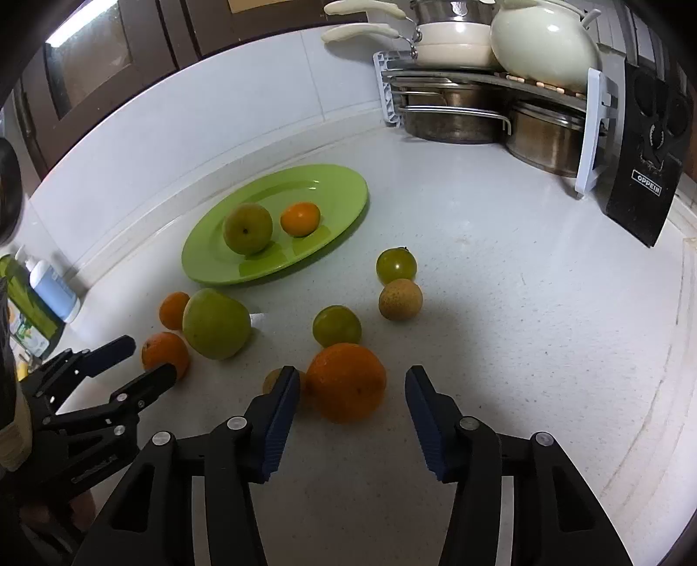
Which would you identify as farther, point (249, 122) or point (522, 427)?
point (249, 122)

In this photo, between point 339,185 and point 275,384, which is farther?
point 339,185

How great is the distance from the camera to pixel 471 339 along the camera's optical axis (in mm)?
154

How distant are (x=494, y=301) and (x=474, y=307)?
0.016 meters

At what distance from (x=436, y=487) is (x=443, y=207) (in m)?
0.240

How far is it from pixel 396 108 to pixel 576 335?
19.93 inches

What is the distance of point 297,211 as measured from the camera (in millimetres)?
230

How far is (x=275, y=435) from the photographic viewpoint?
0.078 meters

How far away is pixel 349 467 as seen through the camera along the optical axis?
0.393ft

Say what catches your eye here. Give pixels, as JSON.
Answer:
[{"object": "small brownish fruit", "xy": [272, 380]}]

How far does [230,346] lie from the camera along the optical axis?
16.2cm

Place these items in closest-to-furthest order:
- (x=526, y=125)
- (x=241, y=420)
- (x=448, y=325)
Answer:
1. (x=241, y=420)
2. (x=448, y=325)
3. (x=526, y=125)

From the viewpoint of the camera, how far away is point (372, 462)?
12.0 centimetres

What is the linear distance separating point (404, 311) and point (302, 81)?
460 mm

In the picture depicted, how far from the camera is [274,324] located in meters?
0.193

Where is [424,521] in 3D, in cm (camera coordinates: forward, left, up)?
(9.3, -3.5, -10.8)

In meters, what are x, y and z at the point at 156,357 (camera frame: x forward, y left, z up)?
(0.153, 0.142, -0.042)

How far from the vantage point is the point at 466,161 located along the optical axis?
0.318m
